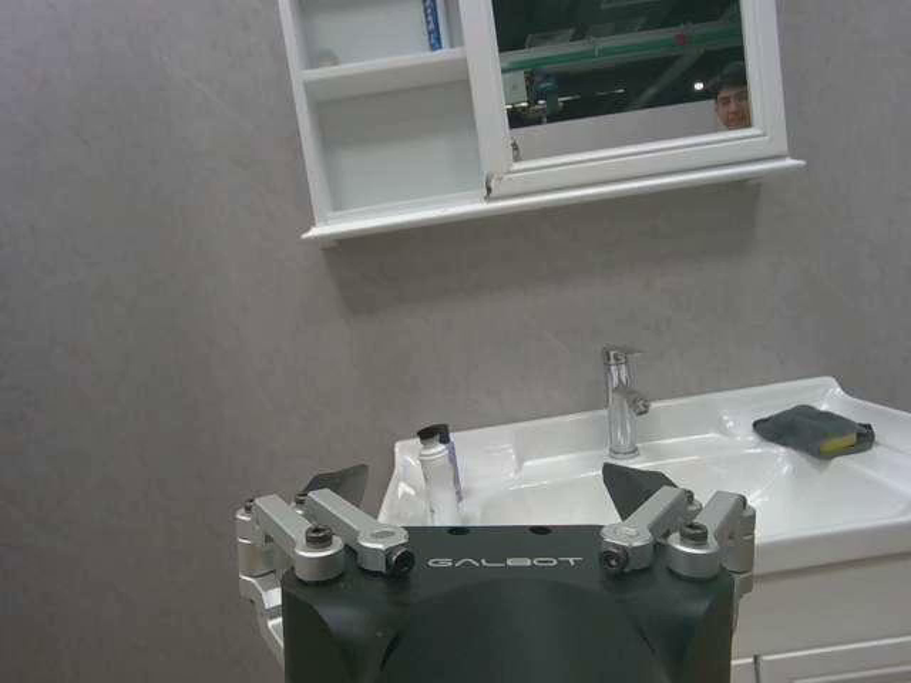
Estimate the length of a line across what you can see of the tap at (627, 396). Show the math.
Actual span ≈ 19.2 cm
Opposite edges: (624, 348), (631, 457)
Apparent span = √((631 - 624)² + (457 - 348)²) = 109 px
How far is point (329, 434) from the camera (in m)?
1.031
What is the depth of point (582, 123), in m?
0.893
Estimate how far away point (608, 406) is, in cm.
95.7
